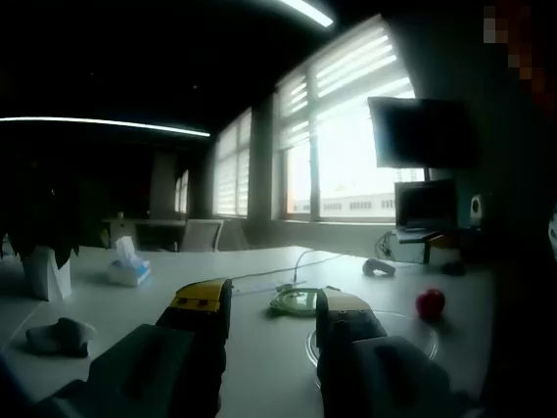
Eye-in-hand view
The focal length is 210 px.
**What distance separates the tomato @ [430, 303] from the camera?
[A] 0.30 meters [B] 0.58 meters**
[A]

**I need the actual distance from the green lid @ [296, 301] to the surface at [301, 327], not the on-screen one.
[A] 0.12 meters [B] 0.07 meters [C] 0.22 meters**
[A]

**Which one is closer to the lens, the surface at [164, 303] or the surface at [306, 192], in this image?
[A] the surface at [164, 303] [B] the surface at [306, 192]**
[A]

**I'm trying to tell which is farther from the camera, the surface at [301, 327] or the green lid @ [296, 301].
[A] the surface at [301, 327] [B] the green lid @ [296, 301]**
[B]

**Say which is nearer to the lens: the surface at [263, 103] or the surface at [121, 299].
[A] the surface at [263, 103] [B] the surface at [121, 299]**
[B]

